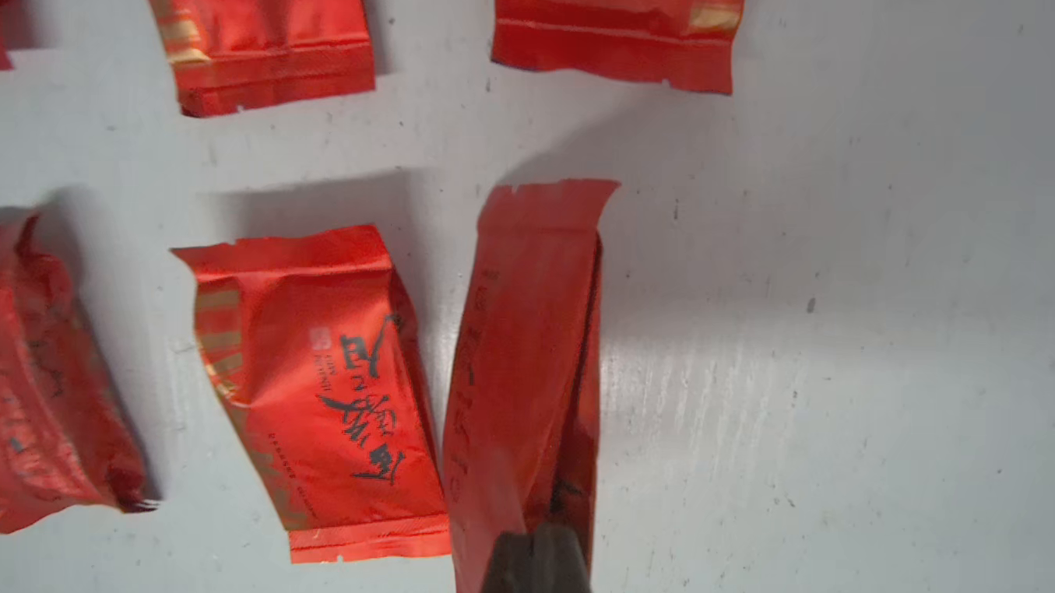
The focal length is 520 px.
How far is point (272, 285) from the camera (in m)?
0.132
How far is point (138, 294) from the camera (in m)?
0.152
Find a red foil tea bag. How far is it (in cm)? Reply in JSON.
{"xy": [304, 318], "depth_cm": 12.9}
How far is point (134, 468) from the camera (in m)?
0.160
